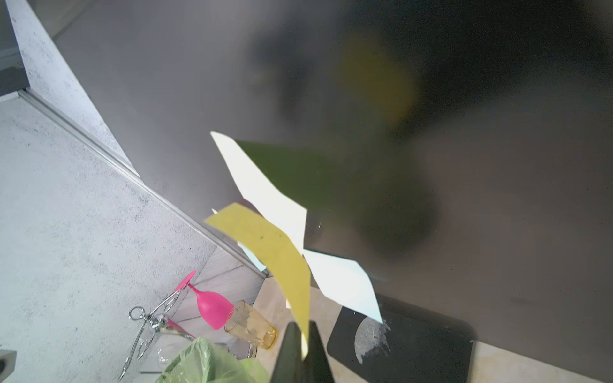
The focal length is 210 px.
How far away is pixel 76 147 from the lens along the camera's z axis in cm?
64.3

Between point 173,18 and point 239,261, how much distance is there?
2.814ft

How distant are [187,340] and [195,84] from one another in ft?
2.443

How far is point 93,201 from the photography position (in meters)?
0.637

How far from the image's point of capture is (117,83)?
138 mm

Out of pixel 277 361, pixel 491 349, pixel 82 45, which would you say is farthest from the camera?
pixel 491 349

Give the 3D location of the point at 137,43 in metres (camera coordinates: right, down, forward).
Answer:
(-0.075, -0.065, 0.097)

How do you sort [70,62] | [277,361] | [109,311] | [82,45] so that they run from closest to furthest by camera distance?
[277,361]
[82,45]
[70,62]
[109,311]

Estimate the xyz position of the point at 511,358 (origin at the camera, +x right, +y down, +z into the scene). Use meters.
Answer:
(0.255, 0.183, 0.262)

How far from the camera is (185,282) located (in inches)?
23.25

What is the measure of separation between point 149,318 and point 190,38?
26.33 inches

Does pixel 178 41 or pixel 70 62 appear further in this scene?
pixel 70 62

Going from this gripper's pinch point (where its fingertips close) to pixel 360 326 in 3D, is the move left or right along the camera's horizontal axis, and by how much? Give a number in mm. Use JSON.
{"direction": "right", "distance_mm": 110}

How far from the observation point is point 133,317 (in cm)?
53.5

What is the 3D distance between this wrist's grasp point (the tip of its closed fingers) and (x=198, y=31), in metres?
0.112

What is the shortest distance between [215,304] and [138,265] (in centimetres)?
27.8

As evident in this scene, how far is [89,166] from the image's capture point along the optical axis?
2.135 feet

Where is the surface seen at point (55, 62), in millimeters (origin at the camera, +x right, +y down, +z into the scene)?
(-621, -318, 538)

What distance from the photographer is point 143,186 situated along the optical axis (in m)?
0.716

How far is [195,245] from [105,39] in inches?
30.30

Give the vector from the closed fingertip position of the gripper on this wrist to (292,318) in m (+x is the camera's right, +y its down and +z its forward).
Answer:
(-0.030, 0.256, 0.491)

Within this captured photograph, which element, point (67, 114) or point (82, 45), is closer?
point (82, 45)

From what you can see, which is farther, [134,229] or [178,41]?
[134,229]

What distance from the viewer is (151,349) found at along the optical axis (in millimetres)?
609

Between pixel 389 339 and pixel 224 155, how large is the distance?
0.394 metres

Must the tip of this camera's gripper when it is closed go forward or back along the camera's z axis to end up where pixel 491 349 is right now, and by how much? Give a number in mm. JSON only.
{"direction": "forward", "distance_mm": 182}

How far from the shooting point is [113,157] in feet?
2.222
